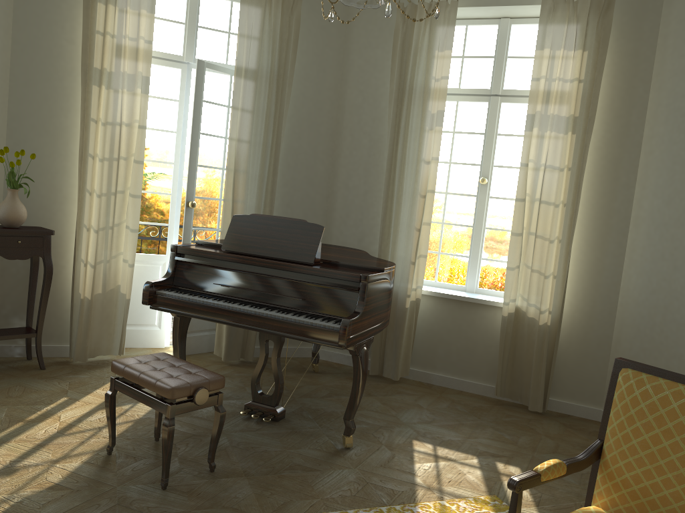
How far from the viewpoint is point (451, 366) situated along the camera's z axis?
5.42m

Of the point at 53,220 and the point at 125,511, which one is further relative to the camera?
the point at 53,220

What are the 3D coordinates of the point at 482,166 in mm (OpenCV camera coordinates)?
(1303, -836, 5514)

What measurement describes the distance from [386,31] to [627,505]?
179 inches

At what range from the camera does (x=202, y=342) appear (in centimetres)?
568

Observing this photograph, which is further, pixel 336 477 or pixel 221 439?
pixel 221 439

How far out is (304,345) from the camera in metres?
5.93

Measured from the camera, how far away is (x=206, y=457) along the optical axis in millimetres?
3498

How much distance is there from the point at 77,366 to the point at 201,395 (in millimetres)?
2305

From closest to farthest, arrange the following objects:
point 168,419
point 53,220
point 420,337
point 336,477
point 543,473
point 543,473, point 168,419, point 336,477, point 53,220, point 420,337

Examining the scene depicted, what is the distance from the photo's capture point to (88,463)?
3273 mm

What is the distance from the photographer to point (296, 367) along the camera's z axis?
5.54 meters

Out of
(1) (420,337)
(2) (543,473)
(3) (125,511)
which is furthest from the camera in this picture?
(1) (420,337)

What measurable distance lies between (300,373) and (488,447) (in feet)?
6.20

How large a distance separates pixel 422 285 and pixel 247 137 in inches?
80.4

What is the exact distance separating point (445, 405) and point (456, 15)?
10.9 ft

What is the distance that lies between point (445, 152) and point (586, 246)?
1.58 meters

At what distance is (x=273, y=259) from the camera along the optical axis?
13.0 feet

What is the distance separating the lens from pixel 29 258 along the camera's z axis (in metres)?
4.94

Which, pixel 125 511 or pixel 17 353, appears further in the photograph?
pixel 17 353

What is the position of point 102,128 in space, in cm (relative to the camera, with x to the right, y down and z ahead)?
(-196, -104, 483)

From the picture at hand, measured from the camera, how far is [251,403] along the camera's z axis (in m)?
4.25

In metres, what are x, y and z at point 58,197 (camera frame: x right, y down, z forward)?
(-2.37, -0.49, 4.96)
